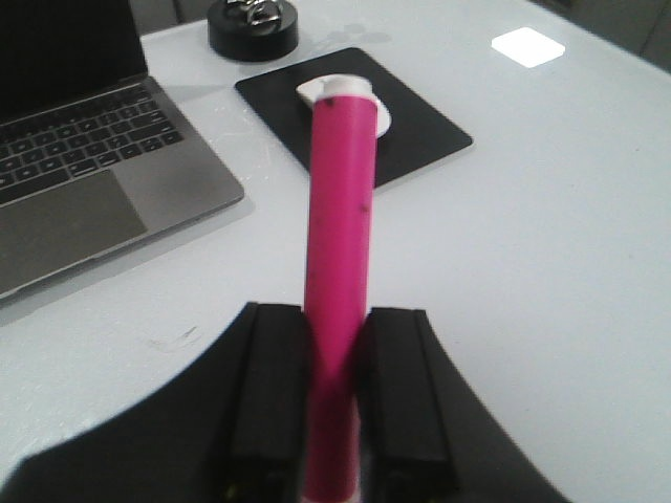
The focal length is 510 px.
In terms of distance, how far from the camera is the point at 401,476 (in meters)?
0.075

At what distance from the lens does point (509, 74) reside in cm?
58.9

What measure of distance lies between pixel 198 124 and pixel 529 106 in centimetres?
34.3

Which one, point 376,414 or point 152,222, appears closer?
point 376,414

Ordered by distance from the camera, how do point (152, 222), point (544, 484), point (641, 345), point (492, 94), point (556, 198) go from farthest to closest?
point (492, 94), point (556, 198), point (152, 222), point (641, 345), point (544, 484)

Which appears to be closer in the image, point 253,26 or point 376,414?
point 376,414

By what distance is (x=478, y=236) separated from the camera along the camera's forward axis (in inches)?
16.62

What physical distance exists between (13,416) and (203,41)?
44.8cm

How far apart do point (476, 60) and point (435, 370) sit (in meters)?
0.580

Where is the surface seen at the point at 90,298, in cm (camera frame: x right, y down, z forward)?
(-17.4, 4.9, 36.6)

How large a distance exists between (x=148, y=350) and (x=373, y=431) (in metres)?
0.293

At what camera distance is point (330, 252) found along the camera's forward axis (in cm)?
11.2

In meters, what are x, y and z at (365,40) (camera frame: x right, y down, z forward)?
(0.035, -0.229, 0.630)

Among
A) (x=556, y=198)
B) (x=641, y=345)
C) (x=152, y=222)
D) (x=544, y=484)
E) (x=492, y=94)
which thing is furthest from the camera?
(x=492, y=94)

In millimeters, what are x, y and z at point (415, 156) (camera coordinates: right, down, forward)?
(74, -67, 483)

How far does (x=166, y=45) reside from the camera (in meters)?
0.596

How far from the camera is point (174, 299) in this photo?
0.369 m

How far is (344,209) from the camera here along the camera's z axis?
0.367 ft

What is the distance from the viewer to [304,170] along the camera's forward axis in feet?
1.531

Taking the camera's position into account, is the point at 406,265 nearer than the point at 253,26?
Yes

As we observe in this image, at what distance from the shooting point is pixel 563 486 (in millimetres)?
297

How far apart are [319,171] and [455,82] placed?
0.504 m

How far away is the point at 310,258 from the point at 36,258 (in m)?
0.335
